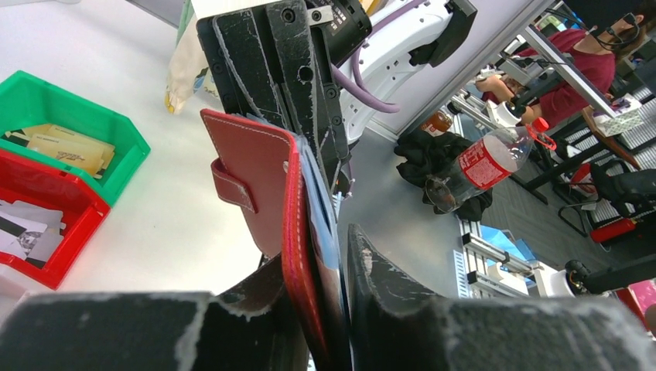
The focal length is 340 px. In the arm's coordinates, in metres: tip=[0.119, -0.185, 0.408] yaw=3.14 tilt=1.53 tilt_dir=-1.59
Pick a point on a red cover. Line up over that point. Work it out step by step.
Red cover: at (256, 166)
Spot straight below the gripper: (186, 365)
Gap right in the image ≈ -0.037 m, ignoring height (the point only appears right of the landing spot because of the viewpoint)
Gap up in the image ≈ 0.019 m
Image right, in the arm's axes = (cos(yaw), sin(yaw)) = (cos(3.14), sin(3.14)) = (-1.000, 0.002)
Image up, in the arm's axes = (-sin(yaw), cos(yaw)) = (-0.002, -1.000)
Move = gap right × image right + gap up × image up = -0.037 × (-1.000, 0.002) + 0.019 × (-0.002, -1.000) = (0.037, -0.019) m
New position = tip + move = (0.119, -0.185) + (0.037, -0.019) = (0.156, -0.204) m
Distance to move = √(0.037² + (-0.019)²) = 0.042 m
Lined up before moving (within 0.02 m)? 0.042 ≥ 0.02, so no
